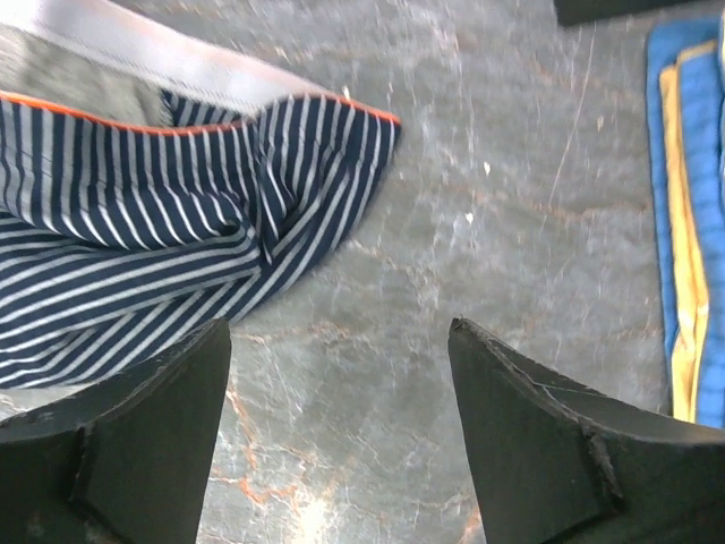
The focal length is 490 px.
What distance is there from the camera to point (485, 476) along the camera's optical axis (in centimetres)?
11.4

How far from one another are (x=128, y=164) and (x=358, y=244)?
0.101m

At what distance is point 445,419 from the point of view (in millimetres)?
224

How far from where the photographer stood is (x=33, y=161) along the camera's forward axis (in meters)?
0.175

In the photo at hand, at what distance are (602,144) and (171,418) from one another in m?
0.220

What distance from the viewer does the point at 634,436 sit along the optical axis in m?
0.063

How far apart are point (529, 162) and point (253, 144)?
12.6 cm

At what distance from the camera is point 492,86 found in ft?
0.746

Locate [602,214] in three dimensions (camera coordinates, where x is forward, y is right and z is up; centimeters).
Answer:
(23.0, 11.1, 2.7)

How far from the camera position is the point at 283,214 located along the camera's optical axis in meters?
0.204

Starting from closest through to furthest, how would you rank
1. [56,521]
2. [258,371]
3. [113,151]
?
[56,521] < [113,151] < [258,371]

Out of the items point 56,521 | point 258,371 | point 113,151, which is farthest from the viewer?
point 258,371

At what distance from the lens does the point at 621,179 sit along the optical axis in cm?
23.1

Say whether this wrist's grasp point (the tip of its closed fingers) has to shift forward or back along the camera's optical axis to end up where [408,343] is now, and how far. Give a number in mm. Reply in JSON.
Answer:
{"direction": "forward", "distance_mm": 74}

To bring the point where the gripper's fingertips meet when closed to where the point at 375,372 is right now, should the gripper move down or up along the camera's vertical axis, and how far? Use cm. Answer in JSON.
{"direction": "down", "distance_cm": 2.8}

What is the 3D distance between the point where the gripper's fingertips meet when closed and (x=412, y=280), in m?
0.082

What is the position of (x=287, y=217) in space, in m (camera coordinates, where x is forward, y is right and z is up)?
(0.206, -0.032, 0.023)

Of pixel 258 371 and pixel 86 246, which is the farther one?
pixel 258 371

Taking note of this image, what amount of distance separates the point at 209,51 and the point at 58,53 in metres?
0.059

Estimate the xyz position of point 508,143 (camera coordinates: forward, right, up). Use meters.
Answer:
(0.228, 0.067, 0.059)

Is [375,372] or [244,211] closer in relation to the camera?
[244,211]

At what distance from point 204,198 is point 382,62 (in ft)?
0.337

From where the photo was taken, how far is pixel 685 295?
221 millimetres

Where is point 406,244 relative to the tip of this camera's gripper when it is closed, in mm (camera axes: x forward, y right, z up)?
(75, 27, 30)

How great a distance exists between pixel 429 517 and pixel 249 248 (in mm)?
146

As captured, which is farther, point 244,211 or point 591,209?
point 591,209

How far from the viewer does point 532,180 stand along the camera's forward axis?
0.749 ft
